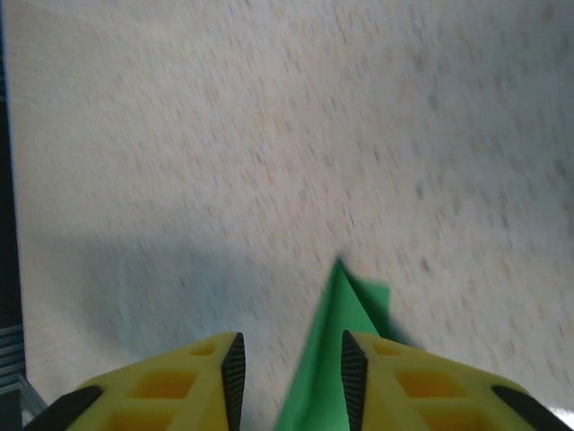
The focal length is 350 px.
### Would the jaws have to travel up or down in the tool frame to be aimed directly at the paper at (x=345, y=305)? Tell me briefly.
It's down in the gripper's frame.

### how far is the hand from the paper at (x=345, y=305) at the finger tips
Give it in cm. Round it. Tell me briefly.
It's 9 centimeters.

